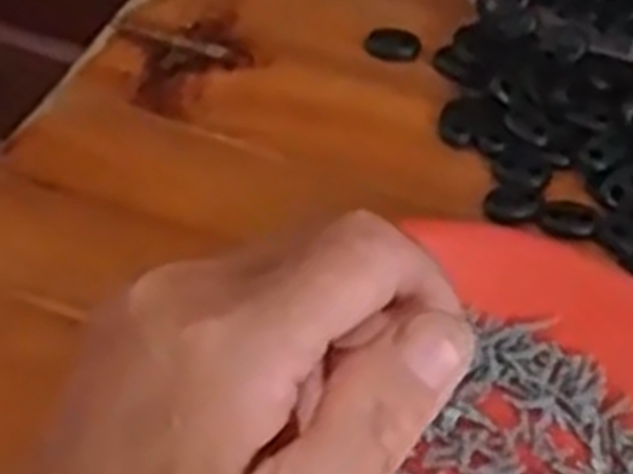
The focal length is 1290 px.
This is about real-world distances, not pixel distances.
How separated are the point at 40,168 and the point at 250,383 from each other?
23.7 centimetres

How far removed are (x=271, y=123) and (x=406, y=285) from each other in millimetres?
225

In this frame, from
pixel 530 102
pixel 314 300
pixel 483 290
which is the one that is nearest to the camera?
pixel 314 300

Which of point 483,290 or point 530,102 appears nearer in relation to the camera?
point 483,290

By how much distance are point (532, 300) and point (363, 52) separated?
0.479 ft

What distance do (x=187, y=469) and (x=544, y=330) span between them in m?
0.187

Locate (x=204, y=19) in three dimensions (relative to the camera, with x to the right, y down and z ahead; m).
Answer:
(-0.046, -0.090, 0.535)

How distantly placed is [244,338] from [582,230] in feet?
0.748

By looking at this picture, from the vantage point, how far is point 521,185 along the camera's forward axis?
1.554ft

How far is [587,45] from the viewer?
50.0 centimetres

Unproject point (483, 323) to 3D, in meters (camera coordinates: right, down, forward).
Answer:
(0.055, 0.028, 0.423)

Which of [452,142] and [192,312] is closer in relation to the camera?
[192,312]

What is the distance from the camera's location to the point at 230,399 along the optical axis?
26.2cm

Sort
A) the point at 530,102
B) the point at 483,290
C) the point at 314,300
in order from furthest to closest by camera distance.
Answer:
1. the point at 530,102
2. the point at 483,290
3. the point at 314,300

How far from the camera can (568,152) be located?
1.569 feet

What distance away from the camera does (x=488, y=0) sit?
507 mm

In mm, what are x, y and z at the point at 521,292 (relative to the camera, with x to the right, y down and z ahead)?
(69, 19, 432)

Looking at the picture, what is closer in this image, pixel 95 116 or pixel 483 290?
pixel 483 290

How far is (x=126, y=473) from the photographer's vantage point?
26.9cm

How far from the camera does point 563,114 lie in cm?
48.3

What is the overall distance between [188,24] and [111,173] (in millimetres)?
88

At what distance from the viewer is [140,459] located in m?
0.267

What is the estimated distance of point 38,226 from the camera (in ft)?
1.516
